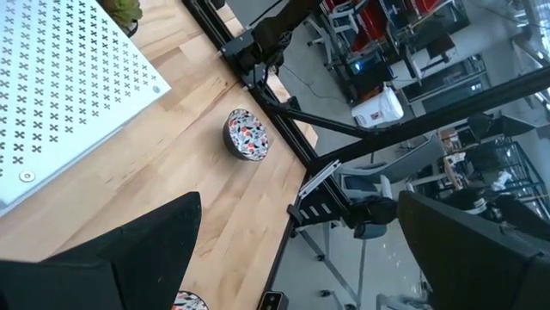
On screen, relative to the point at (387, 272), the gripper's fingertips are higher.
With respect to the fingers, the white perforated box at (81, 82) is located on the left.
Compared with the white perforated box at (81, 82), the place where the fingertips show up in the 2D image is lower.
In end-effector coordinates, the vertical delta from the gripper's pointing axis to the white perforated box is 1.2 inches up.
